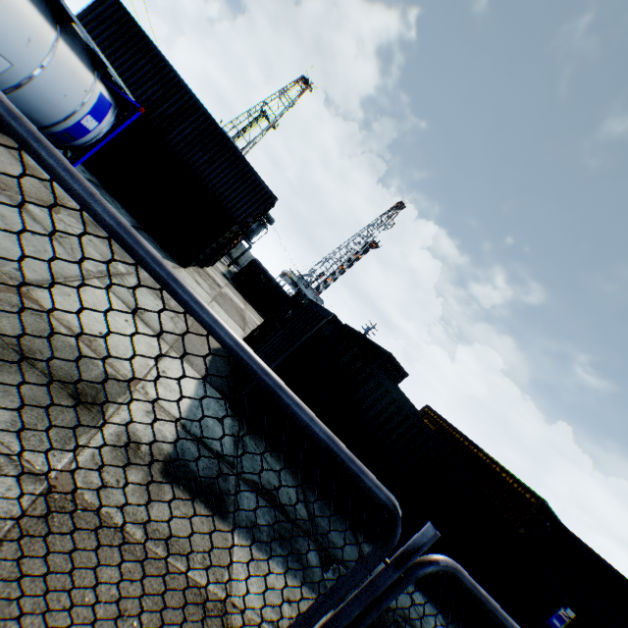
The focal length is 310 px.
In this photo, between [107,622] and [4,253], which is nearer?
[107,622]

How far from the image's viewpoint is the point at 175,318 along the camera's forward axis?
799 centimetres

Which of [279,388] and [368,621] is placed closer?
[279,388]

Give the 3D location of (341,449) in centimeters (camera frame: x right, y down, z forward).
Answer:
(11, 55, 126)

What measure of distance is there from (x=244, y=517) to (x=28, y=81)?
923 centimetres

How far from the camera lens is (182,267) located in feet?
44.6

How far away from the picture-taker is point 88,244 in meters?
6.81

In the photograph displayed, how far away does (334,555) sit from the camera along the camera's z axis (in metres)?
5.72

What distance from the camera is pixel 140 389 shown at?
452 cm

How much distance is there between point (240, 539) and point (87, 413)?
239 cm

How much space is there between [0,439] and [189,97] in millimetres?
19189

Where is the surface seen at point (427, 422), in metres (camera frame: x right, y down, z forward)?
(10.05, 9.61, 27.84)

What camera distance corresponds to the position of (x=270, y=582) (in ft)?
12.5

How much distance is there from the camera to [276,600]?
12.1ft

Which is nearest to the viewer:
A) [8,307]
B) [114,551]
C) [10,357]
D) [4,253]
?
[114,551]

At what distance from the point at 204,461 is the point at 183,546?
1399mm

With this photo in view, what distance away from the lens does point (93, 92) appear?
8.02 meters

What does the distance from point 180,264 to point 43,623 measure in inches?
518

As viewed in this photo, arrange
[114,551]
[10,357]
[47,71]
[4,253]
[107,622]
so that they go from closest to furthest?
[107,622]
[114,551]
[10,357]
[4,253]
[47,71]

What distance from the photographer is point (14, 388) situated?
9.46 feet

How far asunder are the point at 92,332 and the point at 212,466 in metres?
2.62

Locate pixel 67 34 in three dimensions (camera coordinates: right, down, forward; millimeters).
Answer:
(-5191, -5873, 6605)

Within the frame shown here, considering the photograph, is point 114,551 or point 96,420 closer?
point 114,551
